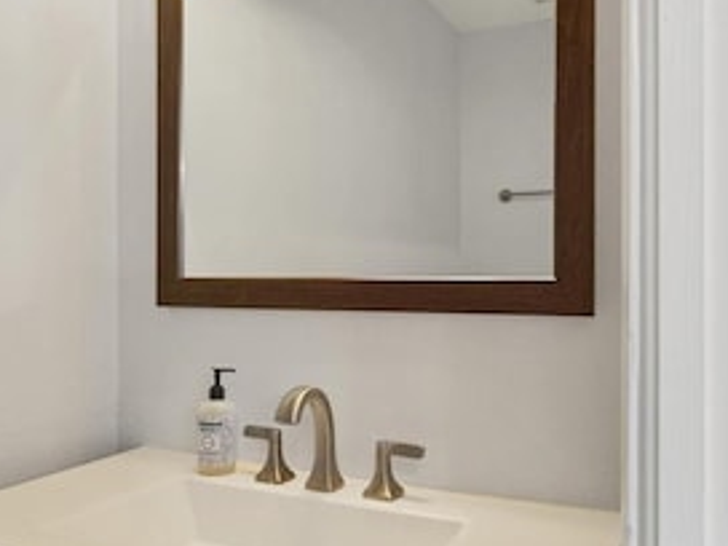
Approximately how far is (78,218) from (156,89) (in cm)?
30

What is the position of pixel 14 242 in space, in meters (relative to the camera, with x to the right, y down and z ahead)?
(-0.62, -0.05, 1.26)

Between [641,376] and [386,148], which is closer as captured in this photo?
[641,376]

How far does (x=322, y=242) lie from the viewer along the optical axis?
128 cm

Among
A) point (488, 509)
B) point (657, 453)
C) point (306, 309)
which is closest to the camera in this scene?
point (657, 453)

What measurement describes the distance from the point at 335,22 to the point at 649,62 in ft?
2.93

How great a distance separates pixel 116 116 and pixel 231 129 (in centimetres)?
27

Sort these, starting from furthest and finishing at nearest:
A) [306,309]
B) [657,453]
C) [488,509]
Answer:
[306,309]
[488,509]
[657,453]

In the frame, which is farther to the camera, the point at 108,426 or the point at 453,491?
the point at 108,426

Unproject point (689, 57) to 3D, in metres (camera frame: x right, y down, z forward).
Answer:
(0.22, -0.15, 0.48)

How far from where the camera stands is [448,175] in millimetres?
1174

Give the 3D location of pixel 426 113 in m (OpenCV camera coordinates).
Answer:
(0.11, -0.27, 1.22)

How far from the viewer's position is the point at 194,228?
1402 mm

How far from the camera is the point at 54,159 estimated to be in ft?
4.38

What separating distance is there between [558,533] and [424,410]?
30 centimetres

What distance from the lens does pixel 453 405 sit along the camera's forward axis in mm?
1151

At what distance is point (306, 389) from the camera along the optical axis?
1.14 meters

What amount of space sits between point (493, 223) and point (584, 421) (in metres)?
0.34

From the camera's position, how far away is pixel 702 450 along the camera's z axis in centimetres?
47

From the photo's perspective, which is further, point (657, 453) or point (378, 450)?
point (378, 450)

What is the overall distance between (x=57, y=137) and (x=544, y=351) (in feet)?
3.20

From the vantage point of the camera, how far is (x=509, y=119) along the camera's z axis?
113 centimetres

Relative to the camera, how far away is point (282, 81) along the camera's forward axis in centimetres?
136
